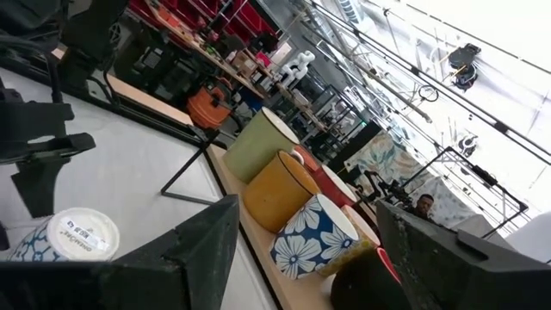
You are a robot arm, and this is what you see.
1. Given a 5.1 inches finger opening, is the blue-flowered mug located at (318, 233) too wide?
no
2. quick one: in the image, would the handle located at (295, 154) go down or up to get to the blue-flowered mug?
down
